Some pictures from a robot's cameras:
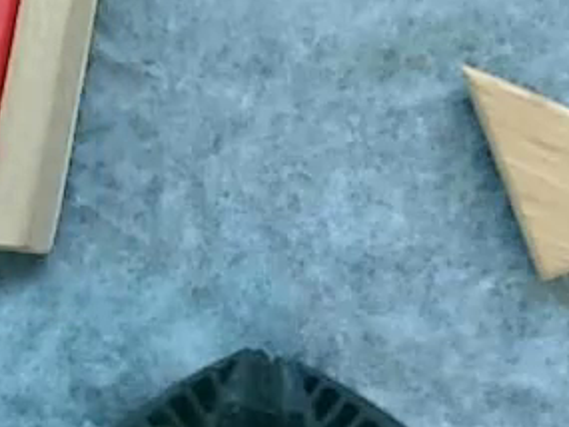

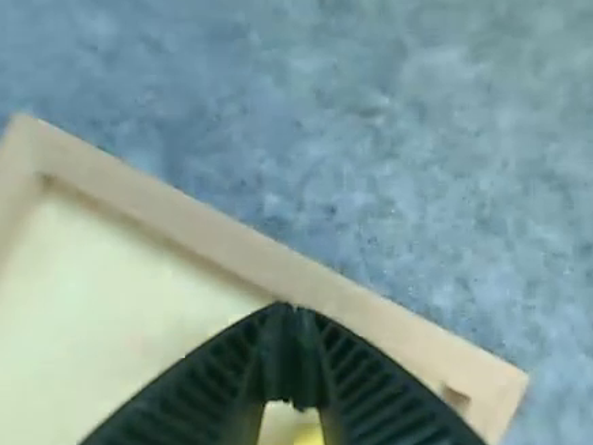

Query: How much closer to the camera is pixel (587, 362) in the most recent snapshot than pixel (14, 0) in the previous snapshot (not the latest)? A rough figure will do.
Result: 0.02 meters
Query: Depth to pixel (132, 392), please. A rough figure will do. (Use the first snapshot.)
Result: 0.14 meters
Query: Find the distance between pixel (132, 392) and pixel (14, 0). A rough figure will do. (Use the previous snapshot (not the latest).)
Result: 0.07 meters
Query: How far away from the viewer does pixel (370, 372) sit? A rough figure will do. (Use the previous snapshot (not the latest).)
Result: 0.14 meters
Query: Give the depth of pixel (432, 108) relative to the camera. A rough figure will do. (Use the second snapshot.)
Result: 0.14 meters
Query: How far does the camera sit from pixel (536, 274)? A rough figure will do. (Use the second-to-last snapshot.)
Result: 0.13 meters
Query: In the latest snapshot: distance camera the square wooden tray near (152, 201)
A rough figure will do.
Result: 0.13 meters
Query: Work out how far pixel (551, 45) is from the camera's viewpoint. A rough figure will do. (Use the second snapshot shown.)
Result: 0.14 meters
